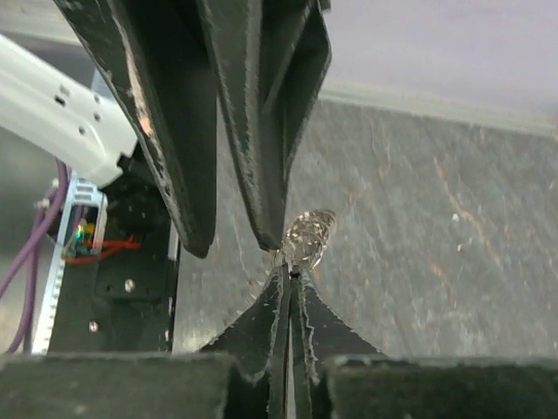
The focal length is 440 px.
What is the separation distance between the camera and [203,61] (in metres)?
0.15

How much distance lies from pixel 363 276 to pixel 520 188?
1.080ft

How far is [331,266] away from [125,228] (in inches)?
9.63

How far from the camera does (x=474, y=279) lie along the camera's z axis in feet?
1.93

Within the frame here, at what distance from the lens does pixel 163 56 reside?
12.8 cm

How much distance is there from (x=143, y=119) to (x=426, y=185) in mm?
579

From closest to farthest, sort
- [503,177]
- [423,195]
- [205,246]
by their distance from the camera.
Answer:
[205,246], [423,195], [503,177]

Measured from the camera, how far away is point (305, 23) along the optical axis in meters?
0.14

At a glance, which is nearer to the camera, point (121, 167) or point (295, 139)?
point (295, 139)

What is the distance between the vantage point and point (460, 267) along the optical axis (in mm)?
592

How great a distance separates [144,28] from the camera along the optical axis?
0.12 m

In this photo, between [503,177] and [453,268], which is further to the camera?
[503,177]

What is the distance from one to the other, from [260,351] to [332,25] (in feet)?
2.16

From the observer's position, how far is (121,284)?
0.47m

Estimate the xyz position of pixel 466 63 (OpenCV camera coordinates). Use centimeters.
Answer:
(30.7, -23.9, 71.9)

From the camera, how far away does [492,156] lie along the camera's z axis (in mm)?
704

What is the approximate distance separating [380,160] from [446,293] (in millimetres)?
209

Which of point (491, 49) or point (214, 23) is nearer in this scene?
point (214, 23)

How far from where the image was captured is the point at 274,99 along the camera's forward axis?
0.14 m

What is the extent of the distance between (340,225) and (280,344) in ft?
1.64

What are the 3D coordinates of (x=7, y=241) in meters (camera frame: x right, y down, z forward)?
(-0.284, 0.034, 0.473)

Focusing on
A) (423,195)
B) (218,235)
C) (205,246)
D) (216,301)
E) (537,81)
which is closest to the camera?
(205,246)

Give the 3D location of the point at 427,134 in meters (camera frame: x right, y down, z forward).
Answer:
(0.234, -0.118, 0.694)
